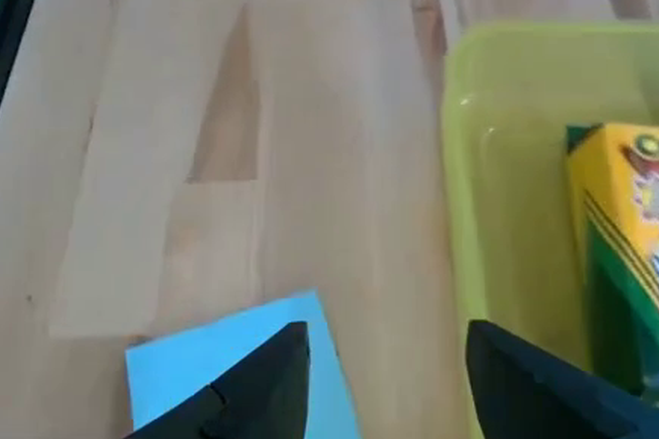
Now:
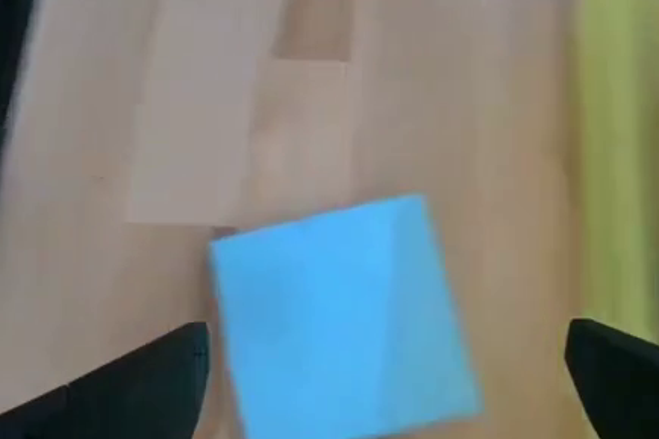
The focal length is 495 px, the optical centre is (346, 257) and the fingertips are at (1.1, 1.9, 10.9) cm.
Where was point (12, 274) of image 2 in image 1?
out of view
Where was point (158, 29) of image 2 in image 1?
[88, 166]
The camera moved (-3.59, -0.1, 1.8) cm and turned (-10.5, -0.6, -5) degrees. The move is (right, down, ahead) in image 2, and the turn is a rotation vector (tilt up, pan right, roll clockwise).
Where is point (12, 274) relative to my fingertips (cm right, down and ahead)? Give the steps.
Match in image 1: out of view, so can't triangulate
Estimated depth: about 18.0 cm
Right of the camera: about -12.3 cm
Down from the camera: about 0.6 cm
Offset = (right, down, depth) - fingertips = (-12.3, 0.6, 18.0) - (1.1, 1.9, 10.9) = (-13.4, -1.3, 7.1) cm
Is that point where the fingertips would close? no
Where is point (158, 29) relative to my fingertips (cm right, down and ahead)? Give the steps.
Match in image 1: (88, 166)
Lens distortion: small
Corrected for the turn = (88, 166) rotated by (10.5, 0.6, 5) degrees = (93, 45)
Parallax in x = 93 - 158 = -65 px
Pixels from centre = 93 - 346 = -253 px
Depth = (focal length * move right - pixels from centre * move ahead) / parallax = (495 * (-3.59) - (-253) * 1.8) / (-65) = (-1777.05 - (-455.4)) / (-65) = -1321.65 / (-65) = 20.3 cm
Right of the camera: about -7.8 cm
Down from the camera: about -9.5 cm
Offset = (right, down, depth) - fingertips = (-7.8, -9.5, 20.3) - (1.1, 1.9, 10.9) = (-8.9, -11.4, 9.4) cm
Is that point where the fingertips would close? no
